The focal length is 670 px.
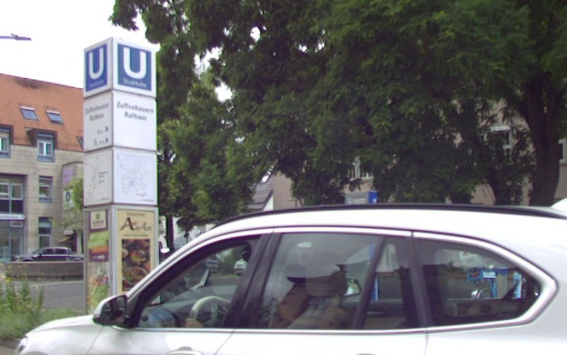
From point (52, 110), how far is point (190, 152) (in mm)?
47109

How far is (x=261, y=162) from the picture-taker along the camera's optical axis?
1440cm

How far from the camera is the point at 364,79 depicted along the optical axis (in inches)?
498

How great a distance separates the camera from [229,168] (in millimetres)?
17409

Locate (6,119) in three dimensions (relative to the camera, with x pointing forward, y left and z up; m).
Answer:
(56.25, 23.37, 4.71)

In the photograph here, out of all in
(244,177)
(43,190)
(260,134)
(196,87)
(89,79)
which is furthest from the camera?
(43,190)

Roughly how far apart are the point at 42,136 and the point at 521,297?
5711 centimetres

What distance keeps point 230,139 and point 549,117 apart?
8.58 metres

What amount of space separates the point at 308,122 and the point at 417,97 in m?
2.83

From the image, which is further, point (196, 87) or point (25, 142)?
point (25, 142)

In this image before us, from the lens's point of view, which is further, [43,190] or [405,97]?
[43,190]

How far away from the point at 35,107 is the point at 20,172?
818 centimetres

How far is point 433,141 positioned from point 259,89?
4.26 meters

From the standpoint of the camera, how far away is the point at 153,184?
9.31 m

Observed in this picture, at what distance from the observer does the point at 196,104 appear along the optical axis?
744 inches

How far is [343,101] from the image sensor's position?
1332 centimetres

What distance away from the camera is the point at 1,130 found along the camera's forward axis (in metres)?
53.2

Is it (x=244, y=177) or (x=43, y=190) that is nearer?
(x=244, y=177)

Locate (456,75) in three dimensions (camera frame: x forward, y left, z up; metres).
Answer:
(11.48, -2.92, 1.67)

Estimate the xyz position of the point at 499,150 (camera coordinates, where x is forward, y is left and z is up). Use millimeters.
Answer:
(17044, -5481, 647)

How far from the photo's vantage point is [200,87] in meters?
21.4

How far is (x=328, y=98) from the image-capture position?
1358 centimetres

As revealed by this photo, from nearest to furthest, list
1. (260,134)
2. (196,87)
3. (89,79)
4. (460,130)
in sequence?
(89,79)
(460,130)
(260,134)
(196,87)
